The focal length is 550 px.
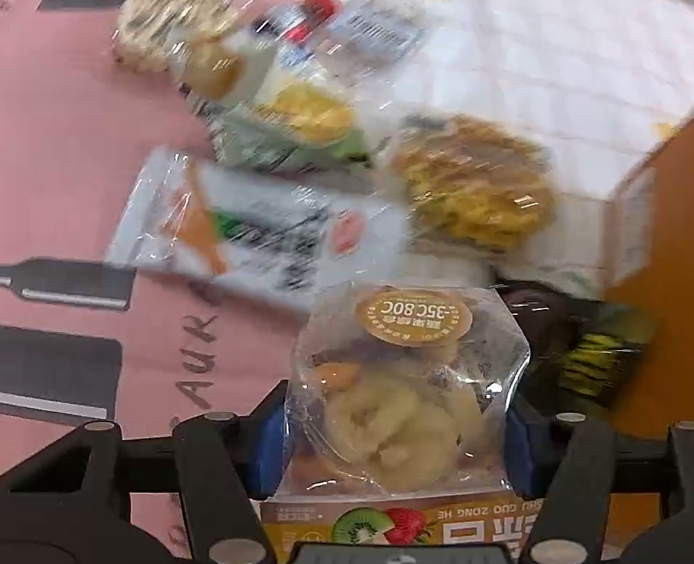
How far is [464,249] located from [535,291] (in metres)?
0.049

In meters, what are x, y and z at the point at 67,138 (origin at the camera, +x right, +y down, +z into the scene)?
(-0.162, -0.080, 0.278)

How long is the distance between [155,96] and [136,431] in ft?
0.622

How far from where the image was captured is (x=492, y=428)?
12.3 cm

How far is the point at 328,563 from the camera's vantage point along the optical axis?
0.060m

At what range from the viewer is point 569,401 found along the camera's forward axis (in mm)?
235

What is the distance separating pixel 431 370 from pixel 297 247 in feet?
0.482

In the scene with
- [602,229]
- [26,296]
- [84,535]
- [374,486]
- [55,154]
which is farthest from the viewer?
[602,229]

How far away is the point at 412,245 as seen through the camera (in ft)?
0.938

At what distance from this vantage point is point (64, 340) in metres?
0.237

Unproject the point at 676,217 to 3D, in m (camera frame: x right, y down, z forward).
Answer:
(0.159, -0.031, 0.231)

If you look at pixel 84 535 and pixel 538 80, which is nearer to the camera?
pixel 84 535

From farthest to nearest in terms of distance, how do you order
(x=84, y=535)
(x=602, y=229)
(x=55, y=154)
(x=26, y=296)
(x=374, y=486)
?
(x=602, y=229), (x=55, y=154), (x=26, y=296), (x=374, y=486), (x=84, y=535)

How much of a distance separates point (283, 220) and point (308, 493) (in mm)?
166

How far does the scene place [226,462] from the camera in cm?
8.7

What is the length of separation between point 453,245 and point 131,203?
17.2cm

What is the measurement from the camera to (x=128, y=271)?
0.256 meters

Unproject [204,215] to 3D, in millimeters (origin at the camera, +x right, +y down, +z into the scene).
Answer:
(-71, -32, 263)

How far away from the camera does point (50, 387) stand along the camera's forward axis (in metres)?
0.227

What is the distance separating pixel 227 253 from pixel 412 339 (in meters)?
0.147

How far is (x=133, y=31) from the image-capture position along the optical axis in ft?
0.944

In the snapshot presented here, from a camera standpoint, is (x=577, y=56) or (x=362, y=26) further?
(x=577, y=56)

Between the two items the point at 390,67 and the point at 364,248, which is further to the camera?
the point at 390,67
